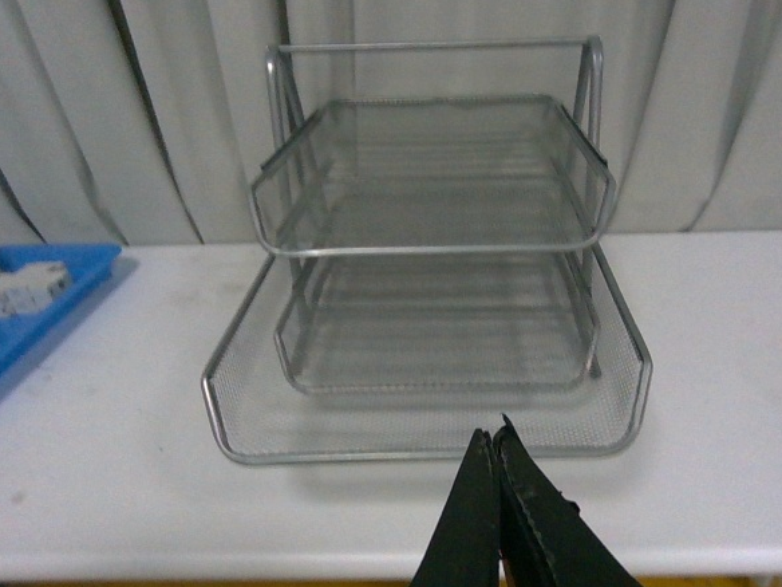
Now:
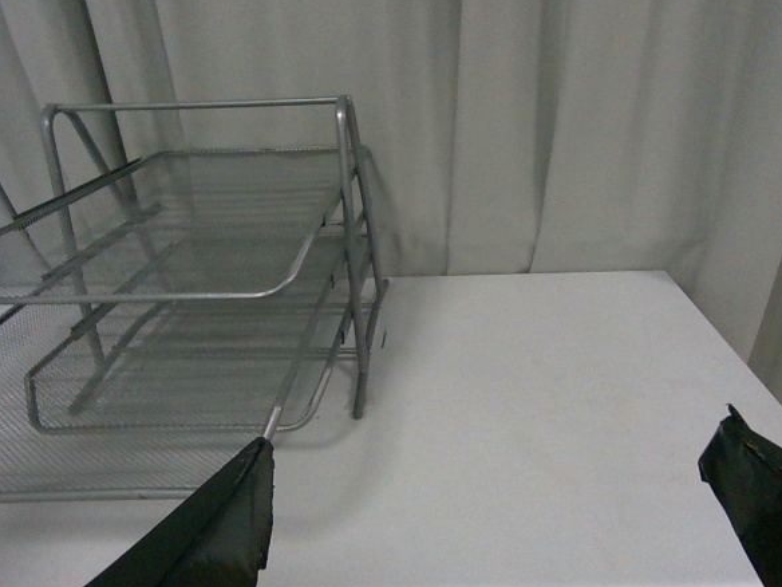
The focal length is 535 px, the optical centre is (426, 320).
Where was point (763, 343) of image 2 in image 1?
hidden
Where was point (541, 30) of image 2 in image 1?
out of view
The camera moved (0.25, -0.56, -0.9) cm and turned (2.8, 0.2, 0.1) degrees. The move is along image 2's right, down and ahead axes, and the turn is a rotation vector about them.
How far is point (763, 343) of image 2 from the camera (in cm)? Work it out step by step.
Match in image 1: hidden, so can't triangulate
Estimated depth ≈ 73.5 cm
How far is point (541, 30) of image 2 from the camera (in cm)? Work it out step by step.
Match in image 1: out of view, so can't triangulate
Estimated depth ≈ 57.6 cm
